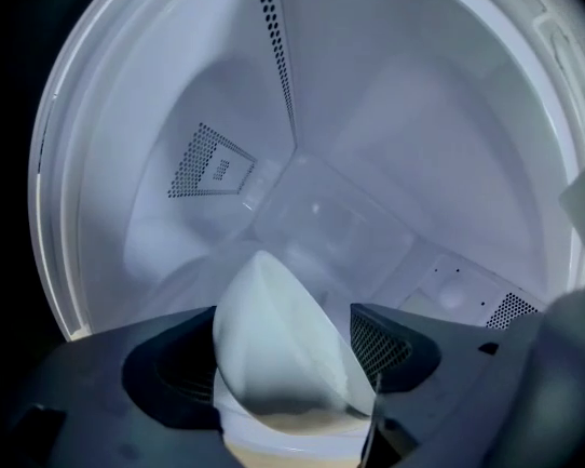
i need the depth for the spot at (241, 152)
14.4 centimeters
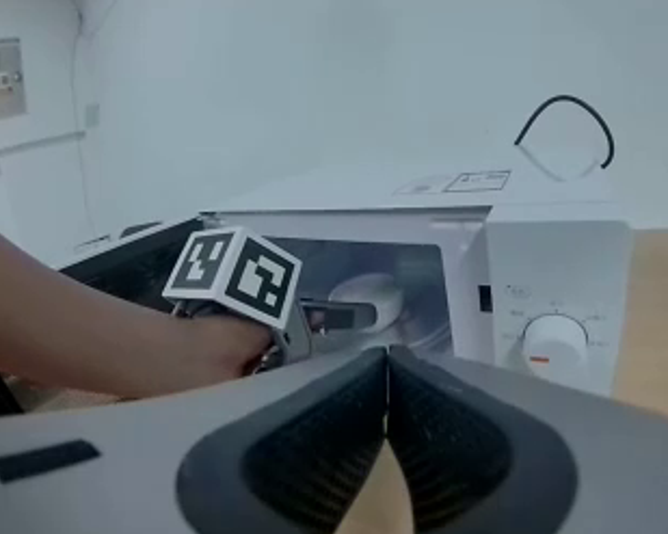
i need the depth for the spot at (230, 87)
98.7 centimeters
